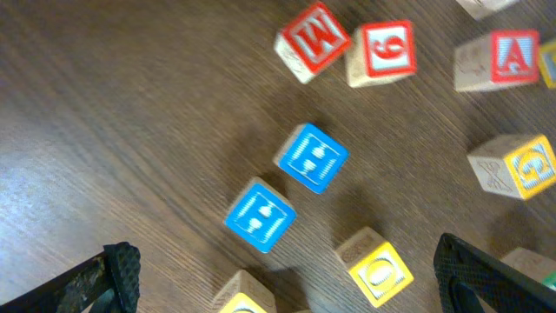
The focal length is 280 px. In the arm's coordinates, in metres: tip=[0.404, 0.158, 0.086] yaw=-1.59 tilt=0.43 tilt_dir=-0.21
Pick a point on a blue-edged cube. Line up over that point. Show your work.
Blue-edged cube: at (261, 216)
Spot straight below the gripper: (266, 213)
Offset right in the picture ≈ -0.003 m
Offset up in the picture ≈ -0.002 m
Picture right, in the arm's axes = (cos(yaw), sin(yaw)) = (cos(-1.59), sin(-1.59)) = (-0.019, -1.000)
Picture up, in the arm's axes = (-sin(yaw), cos(yaw)) = (1.000, -0.019)
Move = offset right × picture right + offset up × picture up = -0.003 × (-0.019, -1.000) + (-0.002) × (1.000, -0.019) = (-0.002, 0.003) m
New position = tip + move = (0.404, 0.158) + (-0.002, 0.003) = (0.402, 0.161) m
Distance to move = √((-0.002)² + 0.003²) = 0.004 m
Already lined up (within 0.02 m)? 0.004 < 0.02, so yes
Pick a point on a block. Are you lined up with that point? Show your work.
Block: at (311, 156)
Spot straight below the gripper: (266, 213)
Offset right in the picture ≈ 0.024 m
Offset up in the picture ≈ 0.031 m
Picture right, in the arm's axes = (cos(yaw), sin(yaw)) = (cos(-1.59), sin(-1.59)) = (-0.019, -1.000)
Picture up, in the arm's axes = (-sin(yaw), cos(yaw)) = (1.000, -0.019)
Move = offset right × picture right + offset up × picture up = 0.024 × (-0.019, -1.000) + 0.031 × (1.000, -0.019) = (0.031, -0.025) m
New position = tip + move = (0.404, 0.158) + (0.031, -0.025) = (0.435, 0.133) m
Distance to move = √(0.031² + (-0.025)²) = 0.040 m
Lined up (within 0.02 m)? 0.040 ≥ 0.02, so no
